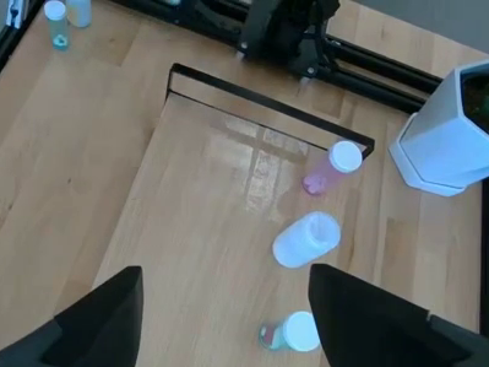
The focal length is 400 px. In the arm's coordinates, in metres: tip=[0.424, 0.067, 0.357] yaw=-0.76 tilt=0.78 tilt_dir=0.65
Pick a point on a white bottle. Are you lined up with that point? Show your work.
White bottle: pixel (305, 241)
Spot straight below the gripper: (157, 353)
Error right in the image ≈ 0.105 m
Error up in the image ≈ 0.077 m
Image right, in the arm's axes = (cos(yaw), sin(yaw)) = (cos(-0.76), sin(-0.76)) = (0.725, -0.689)
Image up, in the arm's axes = (-sin(yaw), cos(yaw)) = (0.689, 0.725)
Move = error right · image right + error up · image up = 0.105 · (0.725, -0.689) + 0.077 · (0.689, 0.725) = (0.129, -0.017) m
Goal = tip + move = (0.424, 0.067) + (0.129, -0.017) = (0.553, 0.050) m
Distance to move = √(0.129² + (-0.017)²) = 0.130 m
Lined up (within 0.02 m)? 0.130 ≥ 0.02, so no
